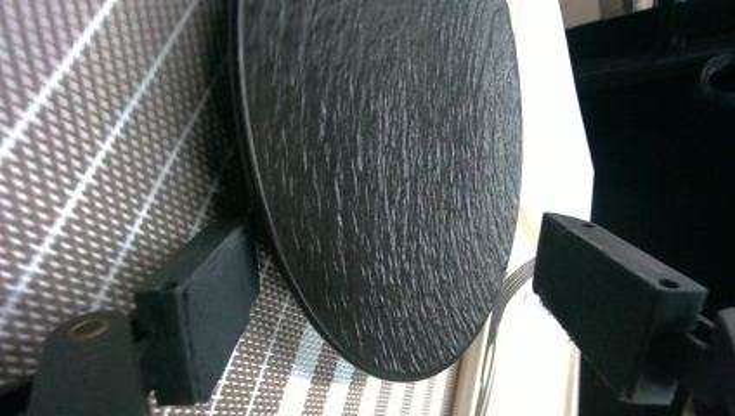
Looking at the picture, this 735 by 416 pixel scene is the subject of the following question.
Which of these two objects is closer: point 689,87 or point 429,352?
point 429,352

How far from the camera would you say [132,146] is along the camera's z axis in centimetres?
8.1

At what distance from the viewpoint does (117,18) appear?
0.255 feet

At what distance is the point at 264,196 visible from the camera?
0.271ft

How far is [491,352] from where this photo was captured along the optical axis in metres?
0.262

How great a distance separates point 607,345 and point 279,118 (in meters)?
0.087

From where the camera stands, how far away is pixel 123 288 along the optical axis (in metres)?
0.080

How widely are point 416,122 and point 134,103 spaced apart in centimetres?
10.8

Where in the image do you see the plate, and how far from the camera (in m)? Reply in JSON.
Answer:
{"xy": [382, 174], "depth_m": 0.140}

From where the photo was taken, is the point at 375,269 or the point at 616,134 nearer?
the point at 375,269

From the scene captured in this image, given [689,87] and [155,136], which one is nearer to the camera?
[155,136]

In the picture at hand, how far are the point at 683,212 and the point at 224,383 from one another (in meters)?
1.350

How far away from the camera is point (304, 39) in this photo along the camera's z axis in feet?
0.330

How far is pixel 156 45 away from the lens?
84 mm

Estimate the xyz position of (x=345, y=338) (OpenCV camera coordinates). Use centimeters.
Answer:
(-0.6, 3.8, 10.7)

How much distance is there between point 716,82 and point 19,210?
62.92 inches

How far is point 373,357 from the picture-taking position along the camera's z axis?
0.118 metres

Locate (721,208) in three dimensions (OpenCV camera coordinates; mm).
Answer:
(984, 4, 1029)
